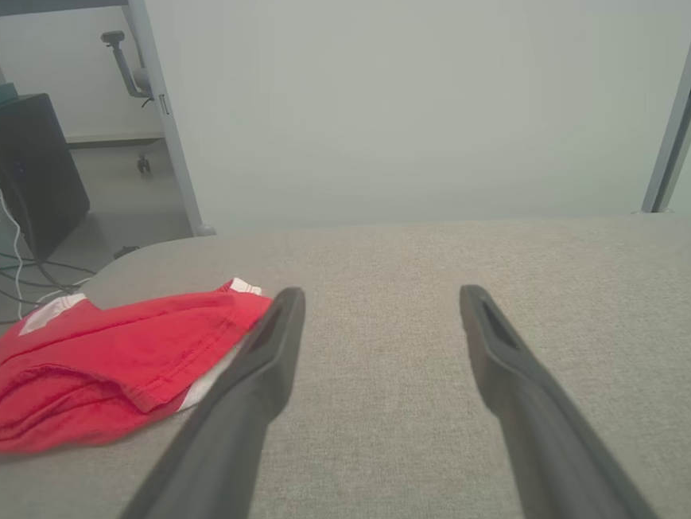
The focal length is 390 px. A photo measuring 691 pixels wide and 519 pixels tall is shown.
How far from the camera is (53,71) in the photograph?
8.852 ft

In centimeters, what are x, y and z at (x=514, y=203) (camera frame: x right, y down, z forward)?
(36.7, -12.2, 81.6)

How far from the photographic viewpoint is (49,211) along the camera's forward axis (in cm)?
150.3

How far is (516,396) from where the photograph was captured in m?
0.069

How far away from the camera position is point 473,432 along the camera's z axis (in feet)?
0.760

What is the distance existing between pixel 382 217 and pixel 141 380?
2.138 ft

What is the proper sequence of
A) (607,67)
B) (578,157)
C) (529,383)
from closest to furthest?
1. (529,383)
2. (607,67)
3. (578,157)

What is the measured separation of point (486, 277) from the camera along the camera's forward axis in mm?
367

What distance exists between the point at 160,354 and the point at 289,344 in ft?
0.742

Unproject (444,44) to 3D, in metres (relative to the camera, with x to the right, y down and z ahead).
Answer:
(0.175, -0.380, 0.679)

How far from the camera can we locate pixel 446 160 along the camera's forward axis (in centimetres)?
78.2

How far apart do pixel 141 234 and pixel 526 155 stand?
1.470 metres

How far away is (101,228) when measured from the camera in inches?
66.38

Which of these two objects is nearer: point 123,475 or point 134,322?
point 123,475

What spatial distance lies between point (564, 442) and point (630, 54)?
87.0 cm

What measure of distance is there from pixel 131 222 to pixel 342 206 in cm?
124.6

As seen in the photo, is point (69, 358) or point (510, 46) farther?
point (510, 46)

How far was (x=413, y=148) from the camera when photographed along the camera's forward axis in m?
0.776

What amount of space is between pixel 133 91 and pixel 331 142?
1.800 metres

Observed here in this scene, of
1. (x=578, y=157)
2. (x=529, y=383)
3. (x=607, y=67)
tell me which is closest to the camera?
(x=529, y=383)

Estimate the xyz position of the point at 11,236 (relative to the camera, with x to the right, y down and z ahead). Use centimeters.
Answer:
(-104.0, -7.0, 129.6)

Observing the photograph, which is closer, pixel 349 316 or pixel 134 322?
pixel 134 322

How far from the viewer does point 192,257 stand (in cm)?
49.4
